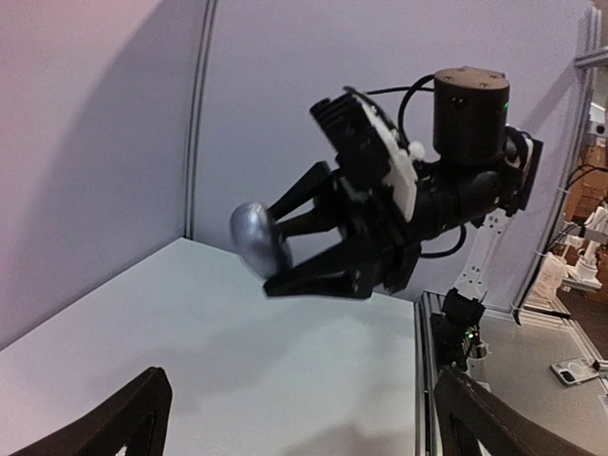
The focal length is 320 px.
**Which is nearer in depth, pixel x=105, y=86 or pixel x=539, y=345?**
pixel x=105, y=86

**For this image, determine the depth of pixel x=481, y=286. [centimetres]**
54.6 cm

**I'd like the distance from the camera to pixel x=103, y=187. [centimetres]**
60.9 cm

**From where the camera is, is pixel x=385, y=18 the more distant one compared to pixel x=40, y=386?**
yes

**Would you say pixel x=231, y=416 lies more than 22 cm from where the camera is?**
yes

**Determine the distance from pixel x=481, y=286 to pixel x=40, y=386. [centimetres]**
79.8 cm

